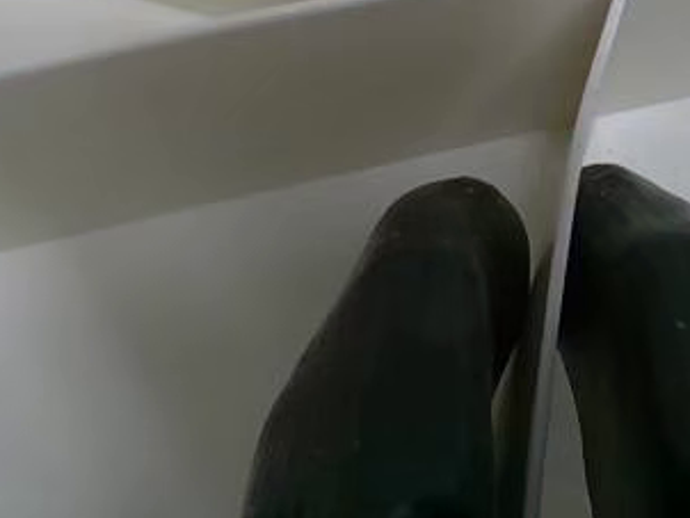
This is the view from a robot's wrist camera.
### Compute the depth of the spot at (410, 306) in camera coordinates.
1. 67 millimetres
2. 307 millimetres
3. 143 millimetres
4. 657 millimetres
1.

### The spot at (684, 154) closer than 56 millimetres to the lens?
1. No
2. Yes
1.

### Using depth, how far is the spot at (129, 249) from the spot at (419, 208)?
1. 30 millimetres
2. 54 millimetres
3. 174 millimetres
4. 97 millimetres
2.

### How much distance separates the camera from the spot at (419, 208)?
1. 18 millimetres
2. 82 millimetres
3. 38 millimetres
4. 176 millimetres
2.

